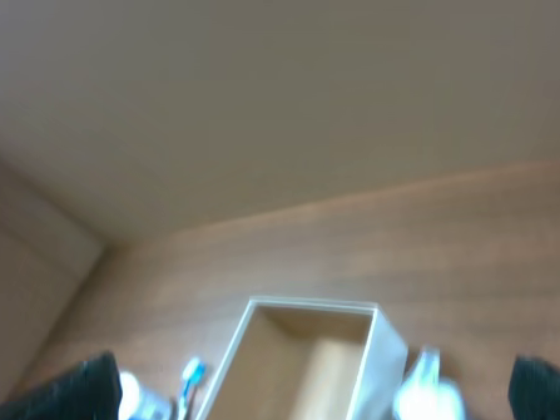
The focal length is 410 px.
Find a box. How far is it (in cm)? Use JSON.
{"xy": [306, 383], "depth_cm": 53.5}
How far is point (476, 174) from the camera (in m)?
0.632
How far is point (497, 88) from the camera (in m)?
0.530
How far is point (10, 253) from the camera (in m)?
0.914
